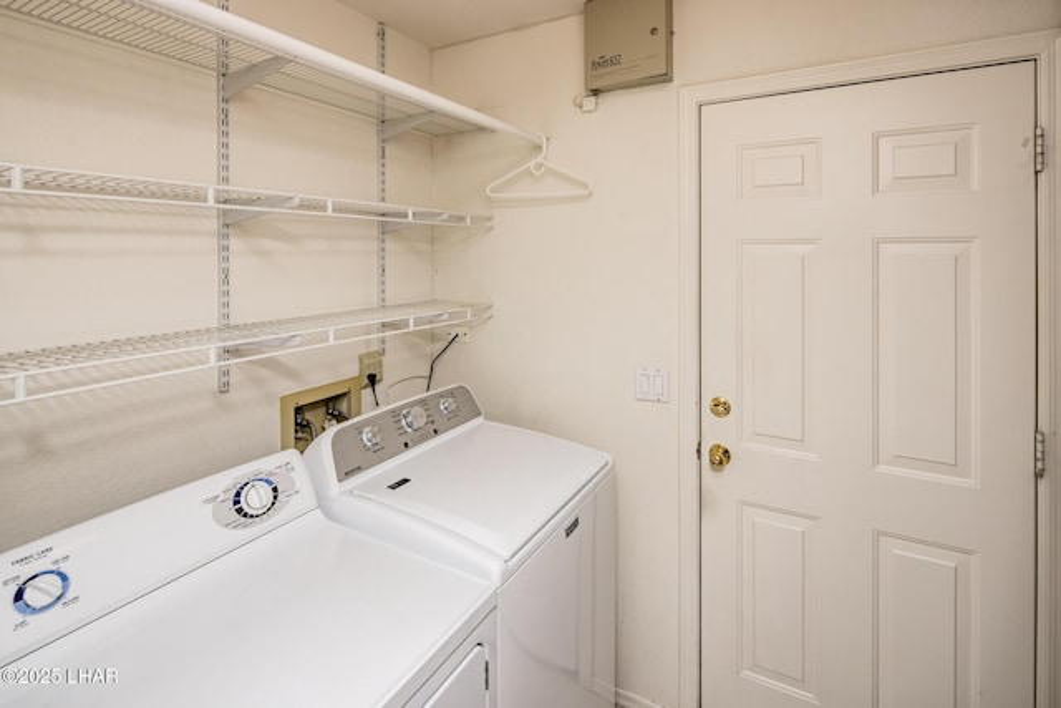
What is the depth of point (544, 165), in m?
2.070
